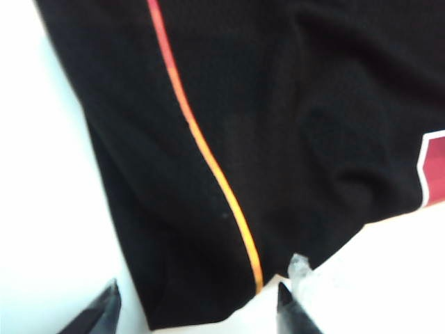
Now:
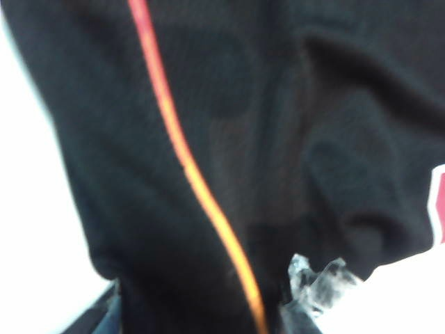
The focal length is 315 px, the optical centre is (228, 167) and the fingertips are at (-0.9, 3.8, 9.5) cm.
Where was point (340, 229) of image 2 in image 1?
[331, 184]
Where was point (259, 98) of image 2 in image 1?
[256, 68]
